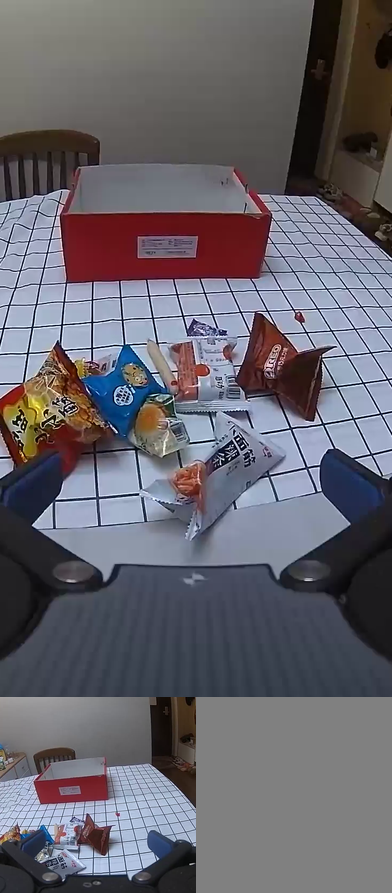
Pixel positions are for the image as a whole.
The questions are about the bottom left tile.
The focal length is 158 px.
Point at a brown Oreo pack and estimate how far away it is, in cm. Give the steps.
Location: (94, 836)
Edges: (81, 830), (109, 839)
Size in pixels = √((109 - 81)² + (839 - 830)²) = 29 px
Physical size ≈ 7.3 cm
Distance = focal length × physical size / size in pixels = 158 × 7.3 / 29 = 39.8 cm
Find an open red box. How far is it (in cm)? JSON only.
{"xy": [73, 790], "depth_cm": 56.9}
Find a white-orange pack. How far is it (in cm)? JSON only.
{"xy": [67, 836], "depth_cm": 40.1}
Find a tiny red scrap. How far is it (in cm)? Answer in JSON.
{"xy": [118, 813], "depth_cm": 50.9}
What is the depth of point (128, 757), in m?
1.526
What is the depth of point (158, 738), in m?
2.947
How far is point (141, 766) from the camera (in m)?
0.850
